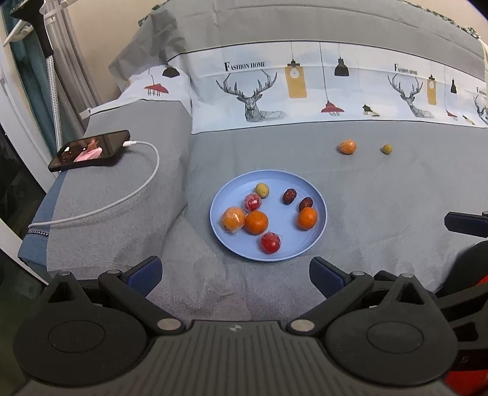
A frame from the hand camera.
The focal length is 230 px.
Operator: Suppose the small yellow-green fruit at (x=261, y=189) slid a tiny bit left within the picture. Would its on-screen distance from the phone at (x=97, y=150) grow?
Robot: no
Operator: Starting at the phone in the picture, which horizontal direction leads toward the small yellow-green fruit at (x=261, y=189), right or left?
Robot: right
